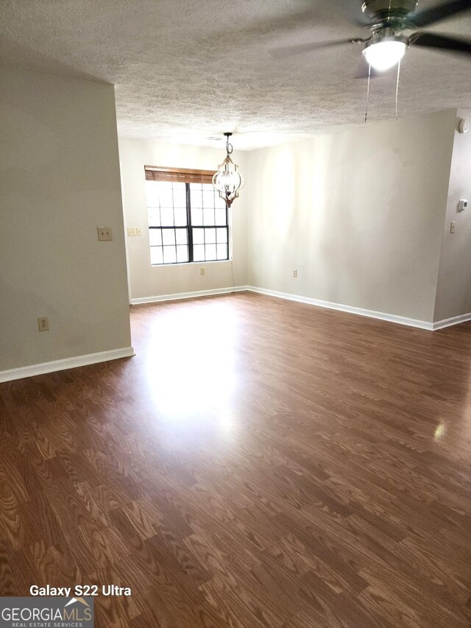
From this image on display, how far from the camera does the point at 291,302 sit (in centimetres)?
624

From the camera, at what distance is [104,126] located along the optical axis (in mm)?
3316

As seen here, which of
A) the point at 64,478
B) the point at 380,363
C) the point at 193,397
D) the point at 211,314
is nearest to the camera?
the point at 64,478

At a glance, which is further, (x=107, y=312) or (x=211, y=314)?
(x=211, y=314)

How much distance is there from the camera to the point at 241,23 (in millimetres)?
2164

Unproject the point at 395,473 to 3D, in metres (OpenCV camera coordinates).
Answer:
(0.84, 0.84, 2.02)

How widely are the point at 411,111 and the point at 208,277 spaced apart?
387 cm

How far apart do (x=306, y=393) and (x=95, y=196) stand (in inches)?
97.0

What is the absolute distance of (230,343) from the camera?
416cm

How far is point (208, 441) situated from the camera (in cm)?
233

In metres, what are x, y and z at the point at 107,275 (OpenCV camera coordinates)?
(-1.20, -0.36, 3.57)

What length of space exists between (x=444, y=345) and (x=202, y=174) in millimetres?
4462

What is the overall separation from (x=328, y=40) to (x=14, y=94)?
232cm

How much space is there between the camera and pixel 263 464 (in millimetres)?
2100

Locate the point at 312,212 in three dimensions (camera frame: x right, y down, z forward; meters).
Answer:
(1.18, -1.56, 5.89)

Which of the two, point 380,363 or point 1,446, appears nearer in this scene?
point 1,446

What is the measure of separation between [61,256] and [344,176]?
12.8 feet

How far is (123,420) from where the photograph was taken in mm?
2588

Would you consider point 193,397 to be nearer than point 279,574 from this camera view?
No

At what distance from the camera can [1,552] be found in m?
1.55

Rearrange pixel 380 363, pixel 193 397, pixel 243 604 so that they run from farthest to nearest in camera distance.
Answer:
pixel 380 363
pixel 193 397
pixel 243 604

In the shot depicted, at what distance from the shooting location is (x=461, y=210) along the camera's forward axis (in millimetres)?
4465

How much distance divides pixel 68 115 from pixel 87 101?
21 cm
